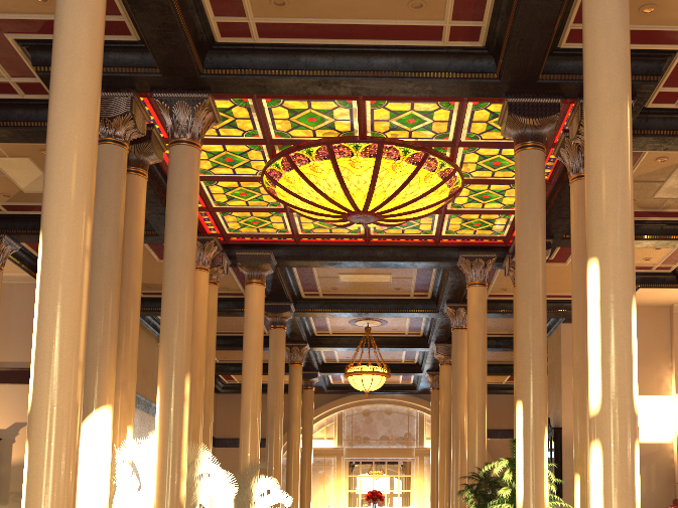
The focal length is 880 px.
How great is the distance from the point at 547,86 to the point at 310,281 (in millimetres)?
9366

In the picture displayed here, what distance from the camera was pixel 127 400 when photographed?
1043 centimetres

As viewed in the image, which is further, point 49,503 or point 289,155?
point 289,155

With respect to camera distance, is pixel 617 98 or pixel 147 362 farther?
pixel 147 362

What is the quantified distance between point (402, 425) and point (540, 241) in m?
21.9

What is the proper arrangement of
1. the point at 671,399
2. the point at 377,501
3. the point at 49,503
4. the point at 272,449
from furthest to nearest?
the point at 377,501 → the point at 671,399 → the point at 272,449 → the point at 49,503

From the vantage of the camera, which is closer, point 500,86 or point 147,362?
point 500,86

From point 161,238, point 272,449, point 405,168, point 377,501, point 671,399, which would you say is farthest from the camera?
point 377,501

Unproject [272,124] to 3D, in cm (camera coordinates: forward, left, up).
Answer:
(1181, 85, 161)

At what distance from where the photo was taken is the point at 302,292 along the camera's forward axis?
763 inches

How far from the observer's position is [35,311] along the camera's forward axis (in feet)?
20.9

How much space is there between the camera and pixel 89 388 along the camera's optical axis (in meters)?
9.61

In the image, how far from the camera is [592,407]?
6.01 meters

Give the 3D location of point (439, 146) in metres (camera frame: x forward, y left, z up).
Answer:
(12.14, -1.34, 1.42)

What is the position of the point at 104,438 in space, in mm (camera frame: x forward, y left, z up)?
(9492, 2506, -1984)

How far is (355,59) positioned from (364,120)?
1.55m

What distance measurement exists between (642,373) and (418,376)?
9766mm

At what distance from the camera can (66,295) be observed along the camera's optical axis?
6.36 metres

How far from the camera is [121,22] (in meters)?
9.82

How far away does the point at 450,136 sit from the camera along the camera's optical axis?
39.2ft

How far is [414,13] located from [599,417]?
5.07 metres

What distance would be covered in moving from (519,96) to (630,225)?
419 cm

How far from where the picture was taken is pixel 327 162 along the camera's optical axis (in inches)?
482
